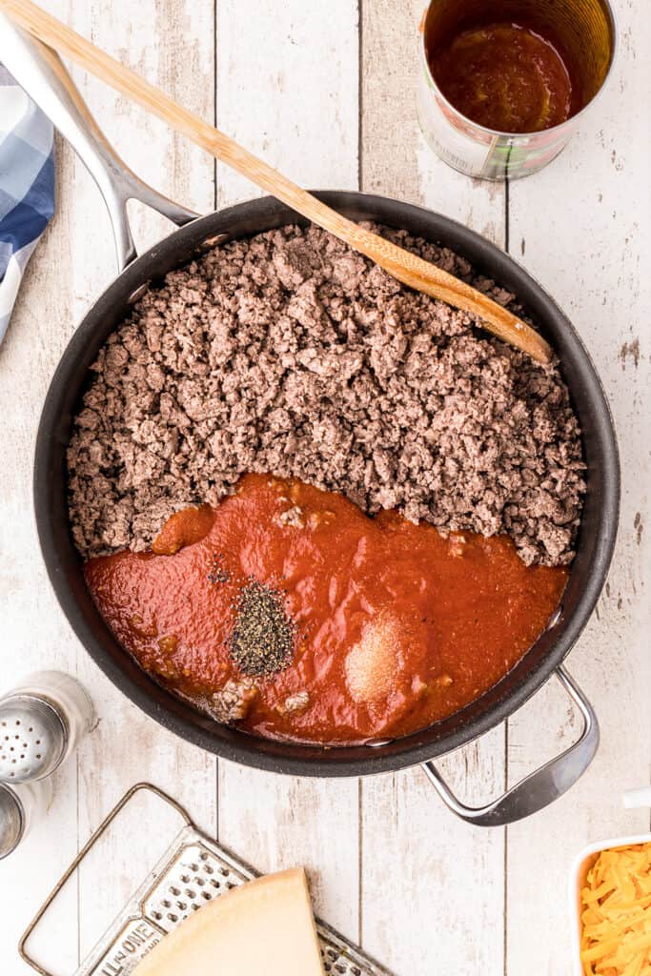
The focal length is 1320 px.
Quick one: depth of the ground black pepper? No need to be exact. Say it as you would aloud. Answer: six hundred seventy-seven millimetres
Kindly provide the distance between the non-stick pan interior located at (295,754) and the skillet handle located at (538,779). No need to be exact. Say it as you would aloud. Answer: one hundred twenty-nine millimetres
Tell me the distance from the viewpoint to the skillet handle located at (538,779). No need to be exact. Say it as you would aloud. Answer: six hundred ninety-six millimetres
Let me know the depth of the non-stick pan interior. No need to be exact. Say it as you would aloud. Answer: six hundred eighty-four millimetres
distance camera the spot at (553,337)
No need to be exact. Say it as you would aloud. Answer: six hundred ninety-five millimetres
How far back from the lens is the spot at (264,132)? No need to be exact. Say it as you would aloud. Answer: seven hundred sixty-five millimetres
